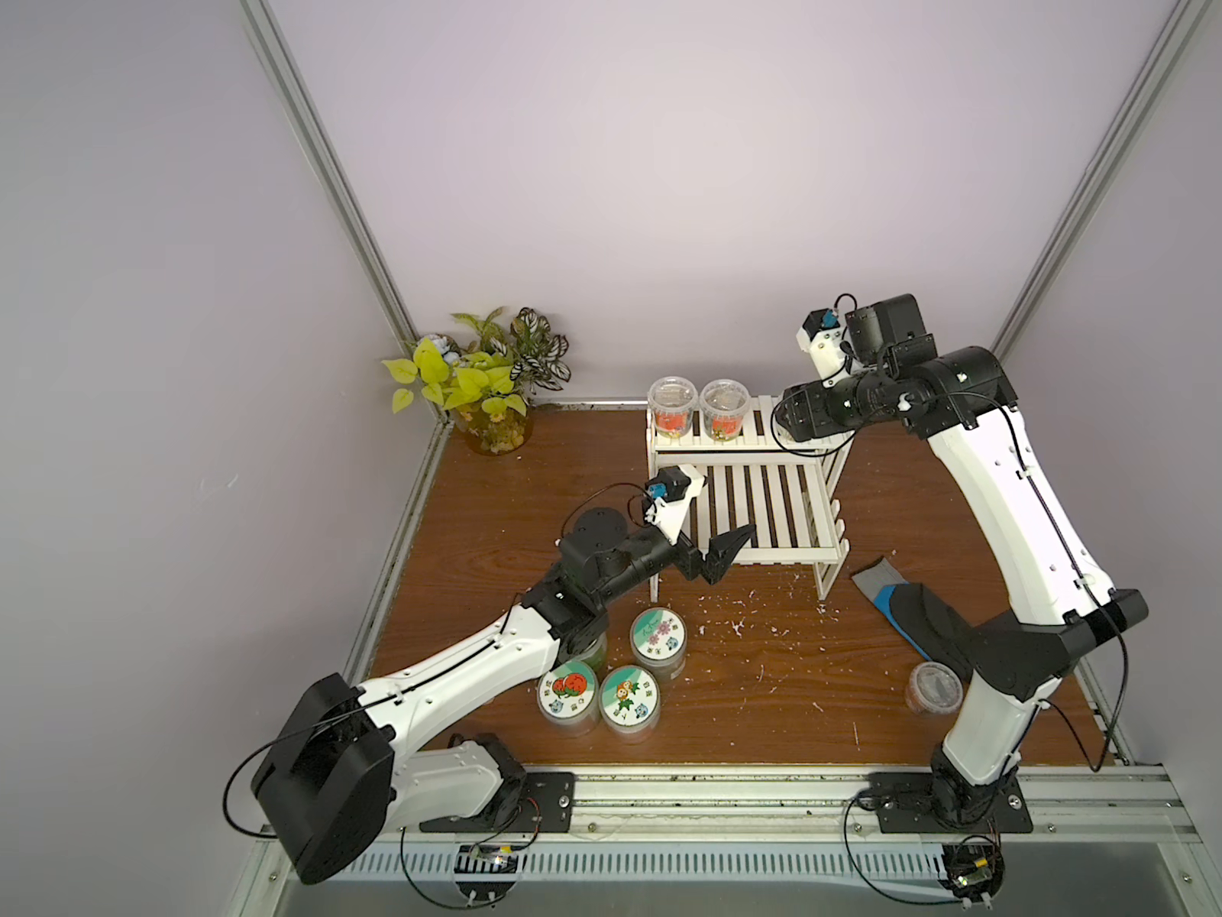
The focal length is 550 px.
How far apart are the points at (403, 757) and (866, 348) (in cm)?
55.2
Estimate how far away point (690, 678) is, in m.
0.856
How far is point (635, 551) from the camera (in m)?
0.641
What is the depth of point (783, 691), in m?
0.850
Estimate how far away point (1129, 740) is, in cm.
84.3
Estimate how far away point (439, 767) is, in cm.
56.2
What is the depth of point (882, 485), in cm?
109.8
